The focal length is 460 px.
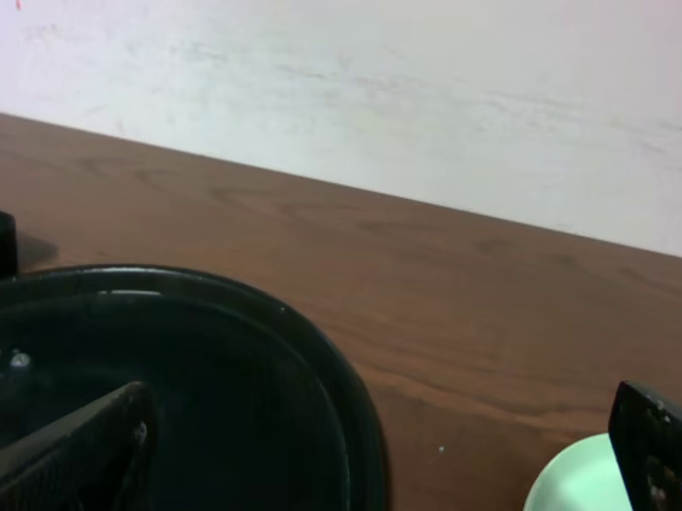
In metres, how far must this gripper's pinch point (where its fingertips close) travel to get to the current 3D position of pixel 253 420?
0.214

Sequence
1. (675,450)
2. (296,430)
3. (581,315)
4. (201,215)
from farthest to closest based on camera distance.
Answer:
(201,215) > (581,315) > (296,430) > (675,450)

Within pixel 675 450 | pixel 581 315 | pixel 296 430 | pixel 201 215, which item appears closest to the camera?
pixel 675 450

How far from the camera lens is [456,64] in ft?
1.715

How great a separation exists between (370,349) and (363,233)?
191 mm

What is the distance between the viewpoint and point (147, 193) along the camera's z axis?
55.9 centimetres

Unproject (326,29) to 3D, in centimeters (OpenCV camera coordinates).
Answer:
(-1.7, -27.2, 55.2)

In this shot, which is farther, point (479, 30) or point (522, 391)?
point (479, 30)

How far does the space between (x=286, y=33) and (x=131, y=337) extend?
41.0 cm

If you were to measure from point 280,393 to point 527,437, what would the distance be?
164mm

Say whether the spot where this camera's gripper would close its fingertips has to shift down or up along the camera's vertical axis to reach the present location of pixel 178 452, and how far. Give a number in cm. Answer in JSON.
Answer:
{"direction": "down", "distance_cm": 7.7}

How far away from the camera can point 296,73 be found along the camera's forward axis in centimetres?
58.7

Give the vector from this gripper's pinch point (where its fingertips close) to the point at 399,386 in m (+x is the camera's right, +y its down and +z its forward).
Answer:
(0.035, 0.058, 0.229)

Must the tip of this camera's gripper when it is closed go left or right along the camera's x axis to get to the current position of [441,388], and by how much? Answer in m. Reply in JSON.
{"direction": "right", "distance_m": 0.065}

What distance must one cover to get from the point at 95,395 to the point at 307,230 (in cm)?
26.9

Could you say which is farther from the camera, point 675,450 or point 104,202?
point 104,202

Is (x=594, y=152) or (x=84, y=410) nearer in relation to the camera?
(x=84, y=410)

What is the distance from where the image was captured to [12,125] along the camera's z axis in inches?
28.19

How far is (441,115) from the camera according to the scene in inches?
21.79

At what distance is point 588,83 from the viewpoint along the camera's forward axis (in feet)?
1.597

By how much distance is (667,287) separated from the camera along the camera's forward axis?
0.468 m

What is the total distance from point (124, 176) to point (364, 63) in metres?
0.328

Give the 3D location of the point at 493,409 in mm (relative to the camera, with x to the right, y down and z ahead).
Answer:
(105, 106, 311)

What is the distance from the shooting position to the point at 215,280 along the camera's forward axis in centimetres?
38.3

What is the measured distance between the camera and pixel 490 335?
0.379 metres

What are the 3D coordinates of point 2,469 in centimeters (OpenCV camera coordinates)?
(-4.8, 3.1, 6.9)

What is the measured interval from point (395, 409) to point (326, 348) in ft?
0.208
